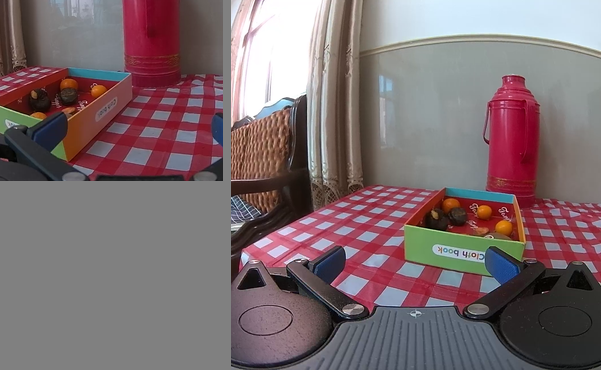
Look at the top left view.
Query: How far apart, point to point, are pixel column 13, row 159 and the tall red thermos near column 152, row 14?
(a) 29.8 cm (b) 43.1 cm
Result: b
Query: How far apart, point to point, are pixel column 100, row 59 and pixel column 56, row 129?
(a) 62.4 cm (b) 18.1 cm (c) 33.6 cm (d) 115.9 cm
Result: a
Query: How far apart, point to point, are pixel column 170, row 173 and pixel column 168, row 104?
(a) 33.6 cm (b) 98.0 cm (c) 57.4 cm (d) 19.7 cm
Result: d
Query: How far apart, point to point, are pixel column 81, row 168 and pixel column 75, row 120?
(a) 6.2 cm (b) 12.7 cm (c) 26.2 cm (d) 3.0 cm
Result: a
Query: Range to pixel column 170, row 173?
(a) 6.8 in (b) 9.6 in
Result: b
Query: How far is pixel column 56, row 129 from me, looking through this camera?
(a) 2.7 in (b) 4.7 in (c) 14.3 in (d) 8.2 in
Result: b
